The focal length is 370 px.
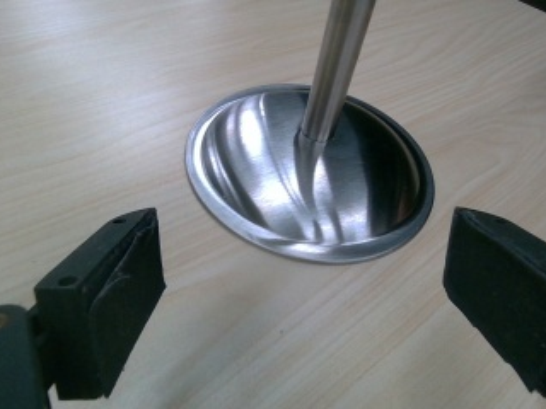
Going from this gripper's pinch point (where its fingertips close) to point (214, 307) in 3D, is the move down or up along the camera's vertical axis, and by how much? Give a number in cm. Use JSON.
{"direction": "down", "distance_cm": 3.6}

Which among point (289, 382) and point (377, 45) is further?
point (377, 45)

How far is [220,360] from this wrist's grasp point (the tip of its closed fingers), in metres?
0.07

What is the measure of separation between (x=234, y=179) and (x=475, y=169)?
0.517ft

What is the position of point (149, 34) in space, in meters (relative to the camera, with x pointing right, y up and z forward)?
(-0.099, 0.136, 0.295)

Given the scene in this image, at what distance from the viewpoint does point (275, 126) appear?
0.23 m

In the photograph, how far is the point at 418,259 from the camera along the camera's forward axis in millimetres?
188

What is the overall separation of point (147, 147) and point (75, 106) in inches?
2.34

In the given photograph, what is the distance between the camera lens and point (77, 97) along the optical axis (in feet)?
0.77

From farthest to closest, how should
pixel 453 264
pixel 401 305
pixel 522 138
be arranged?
1. pixel 522 138
2. pixel 401 305
3. pixel 453 264

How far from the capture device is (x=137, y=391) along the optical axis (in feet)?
0.44

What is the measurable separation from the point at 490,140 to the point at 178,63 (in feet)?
0.76

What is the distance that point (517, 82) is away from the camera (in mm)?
326

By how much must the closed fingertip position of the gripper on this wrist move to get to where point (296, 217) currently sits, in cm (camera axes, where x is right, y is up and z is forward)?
(0.4, 0.1, 7.5)

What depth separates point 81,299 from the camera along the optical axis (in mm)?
62

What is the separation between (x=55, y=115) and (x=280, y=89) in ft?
0.47

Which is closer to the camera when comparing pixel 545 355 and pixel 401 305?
pixel 545 355

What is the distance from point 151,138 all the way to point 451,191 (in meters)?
0.18

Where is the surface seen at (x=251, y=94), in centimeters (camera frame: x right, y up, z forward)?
(-1.4, 7.4, 24.9)

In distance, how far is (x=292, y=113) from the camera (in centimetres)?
24.0

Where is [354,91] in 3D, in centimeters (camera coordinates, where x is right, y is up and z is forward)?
(6.1, 8.6, 28.2)

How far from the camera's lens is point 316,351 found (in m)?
0.15

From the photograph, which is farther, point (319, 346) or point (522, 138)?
point (522, 138)

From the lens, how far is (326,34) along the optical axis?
0.539ft

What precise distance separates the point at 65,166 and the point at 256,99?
12.2 cm

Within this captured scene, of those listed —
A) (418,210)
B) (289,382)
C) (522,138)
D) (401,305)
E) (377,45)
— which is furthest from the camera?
(377,45)

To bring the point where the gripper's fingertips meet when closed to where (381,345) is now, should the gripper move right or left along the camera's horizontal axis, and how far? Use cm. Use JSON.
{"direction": "right", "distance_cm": 3.8}
